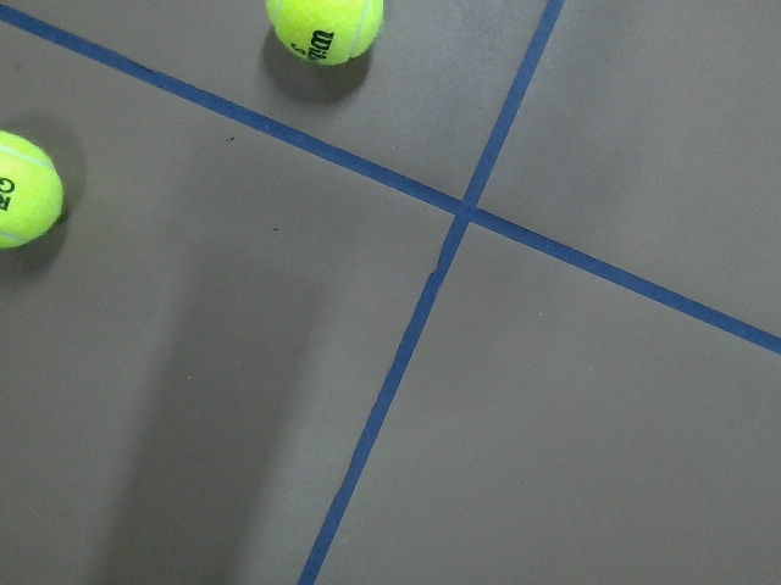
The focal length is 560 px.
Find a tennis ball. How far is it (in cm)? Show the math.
Position in the image: (323, 31)
Edges: (276, 32), (377, 32)
Apparent size = 377 - 276 = 101 px
Real size ~ 5.9 cm
Distance from the camera = focal length * real size / apparent size = 560 * 5.9 / 101 = 32.7 cm
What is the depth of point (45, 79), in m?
0.36
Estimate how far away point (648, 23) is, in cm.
37.1
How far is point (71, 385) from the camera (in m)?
0.37
